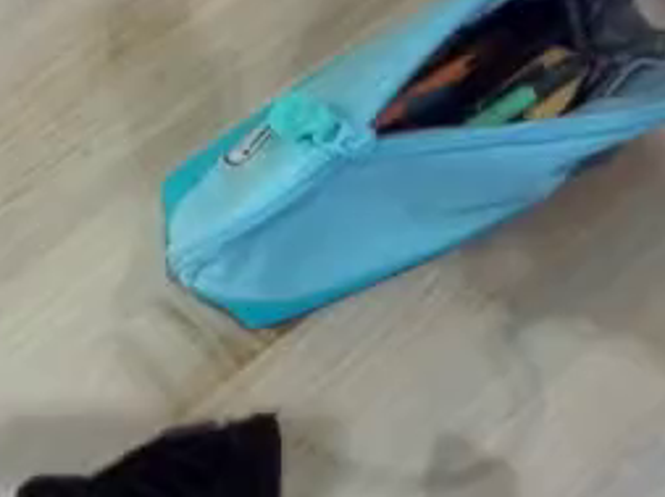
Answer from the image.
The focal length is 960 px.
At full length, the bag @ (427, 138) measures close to 23 cm.
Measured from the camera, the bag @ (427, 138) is 34 cm away.
